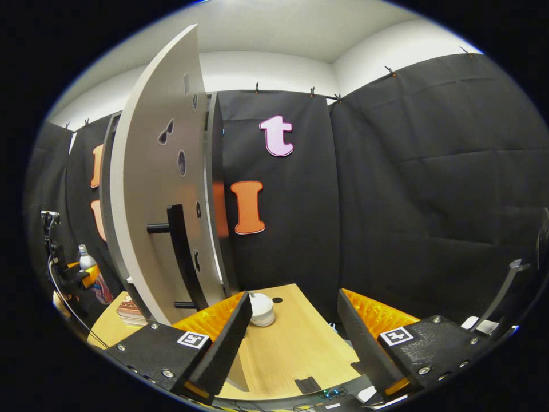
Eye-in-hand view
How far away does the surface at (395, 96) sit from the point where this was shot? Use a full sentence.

The surface at (395, 96) sits 16.4 centimeters from the camera.

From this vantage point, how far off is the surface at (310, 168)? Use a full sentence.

The distance from the camera to the surface at (310, 168) is 26.9 centimeters.

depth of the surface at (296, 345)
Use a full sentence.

The surface at (296, 345) is at a depth of 12.2 centimeters.

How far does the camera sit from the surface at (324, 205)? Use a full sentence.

The distance between the lens and the surface at (324, 205) is 27.4 centimeters.

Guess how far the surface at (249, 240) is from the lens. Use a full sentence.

The camera sees the surface at (249, 240) at a depth of 25.5 centimeters.

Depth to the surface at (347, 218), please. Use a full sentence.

The z-distance from the camera to the surface at (347, 218) is 27.3 centimeters.

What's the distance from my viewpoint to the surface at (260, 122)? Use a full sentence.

Along the camera's viewing axis, the surface at (260, 122) is 25.1 centimeters out.

